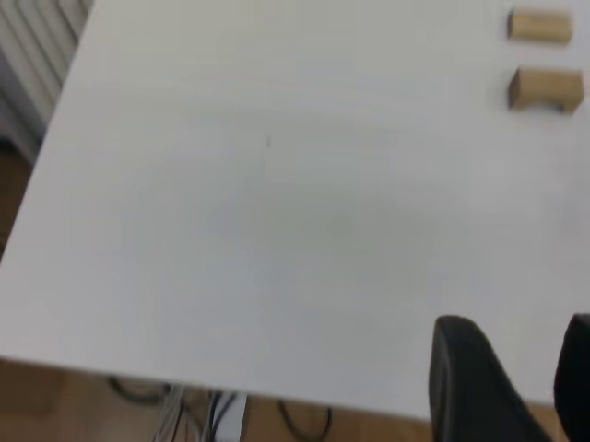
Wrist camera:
Need depth of the spot at pixel (10, 353) from the camera. [cm] Roughly is fine.
~49 cm.
Is the spot at pixel (289, 424) at less than 300 cm from the camera?
Yes.
How much depth separates the spot at pixel (564, 396) from the spot at pixel (390, 88) (cm)? Roughly is fine.
~46 cm.
Which is the more faraway one, the spot at pixel (576, 343) or the spot at pixel (2, 238)?
The spot at pixel (2, 238).
How far does the spot at pixel (371, 298) lie from the point of view of this shot (cm)? Roughly is fine.
~50 cm.
Between the spot at pixel (2, 238) and the spot at pixel (10, 353), how far is it (cm)? Roughly is fine.
~111 cm.
